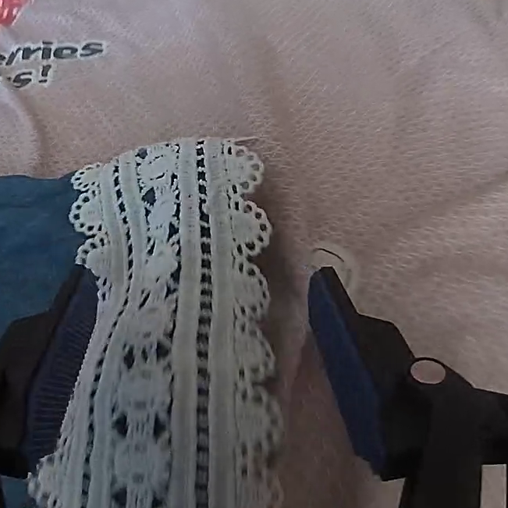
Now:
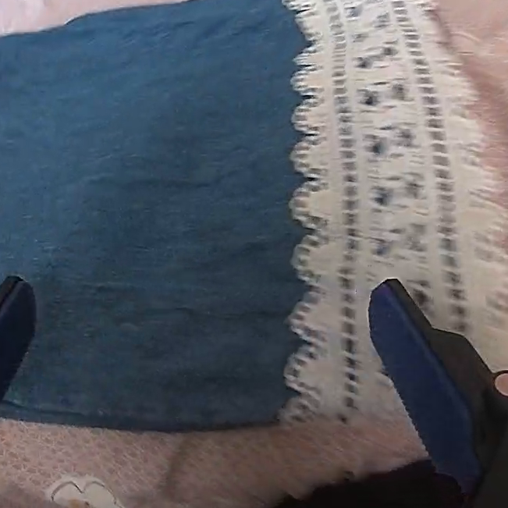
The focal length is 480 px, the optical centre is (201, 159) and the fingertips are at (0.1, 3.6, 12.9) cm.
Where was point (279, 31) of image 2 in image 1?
[61, 259]
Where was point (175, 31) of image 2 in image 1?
out of view
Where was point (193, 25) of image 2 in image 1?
out of view
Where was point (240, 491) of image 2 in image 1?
out of view
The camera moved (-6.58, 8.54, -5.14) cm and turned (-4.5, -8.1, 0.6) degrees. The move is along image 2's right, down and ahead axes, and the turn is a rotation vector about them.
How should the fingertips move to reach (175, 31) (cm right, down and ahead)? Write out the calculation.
In image 1: out of view, so can't triangulate
Estimated depth ≈ 25.6 cm
Right of the camera ≈ -1.4 cm
Down from the camera ≈ -7.0 cm
Offset = (right, down, depth) − fingertips = (-1.4, -7.0, 25.6) − (0.1, 3.6, 12.9) = (-1.5, -10.6, 12.7) cm
Between the fingers? no
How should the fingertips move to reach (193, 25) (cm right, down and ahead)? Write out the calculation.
In image 1: out of view, so can't triangulate
Estimated depth ≈ 25.3 cm
Right of the camera ≈ -0.4 cm
Down from the camera ≈ -7.3 cm
Offset = (right, down, depth) − fingertips = (-0.4, -7.3, 25.3) − (0.1, 3.6, 12.9) = (-0.5, -10.9, 12.4) cm
Between the fingers? no
